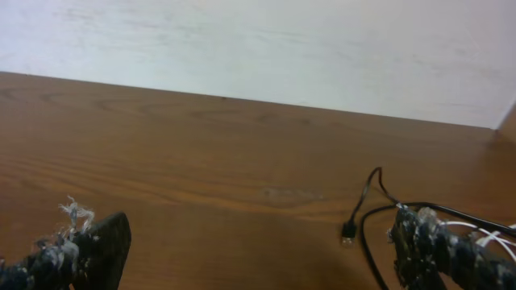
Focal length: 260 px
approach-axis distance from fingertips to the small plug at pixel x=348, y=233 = 16.8 centimeters
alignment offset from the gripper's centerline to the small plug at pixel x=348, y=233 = right 11.0 centimeters, down 15.5 centimeters
